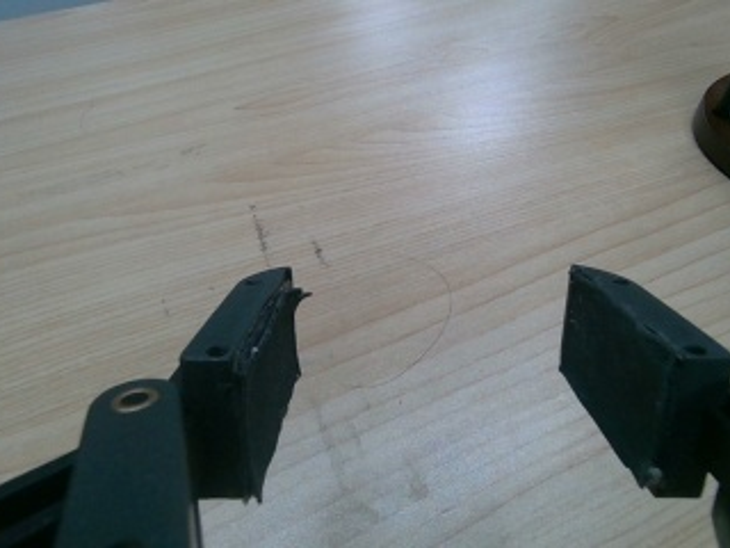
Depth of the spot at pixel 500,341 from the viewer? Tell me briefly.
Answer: Roughly 177 mm.
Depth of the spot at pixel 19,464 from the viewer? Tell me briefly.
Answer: Roughly 159 mm.
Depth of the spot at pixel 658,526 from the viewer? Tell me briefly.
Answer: Roughly 137 mm.
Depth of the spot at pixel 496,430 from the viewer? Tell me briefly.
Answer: Roughly 157 mm.
